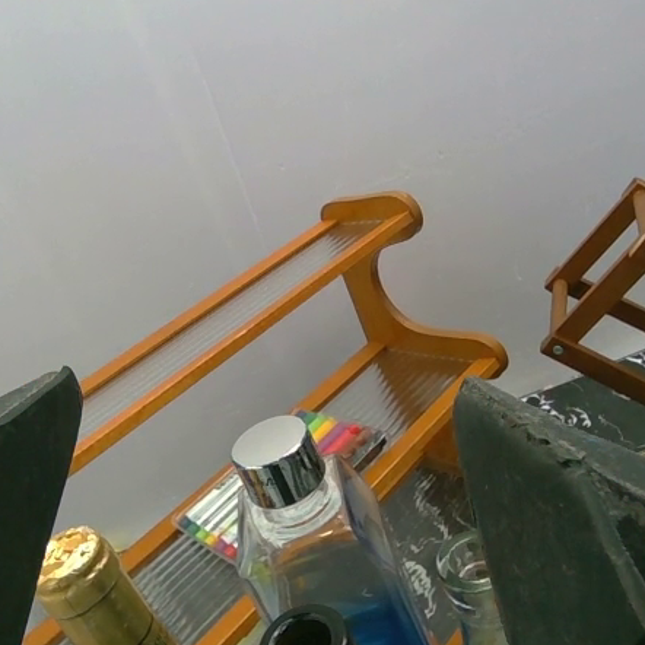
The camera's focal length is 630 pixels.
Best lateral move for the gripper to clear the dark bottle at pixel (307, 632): left.
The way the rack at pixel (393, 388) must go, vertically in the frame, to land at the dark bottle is down.
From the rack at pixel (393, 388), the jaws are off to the left as seen in the photo.
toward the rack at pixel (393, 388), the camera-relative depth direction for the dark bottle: farther
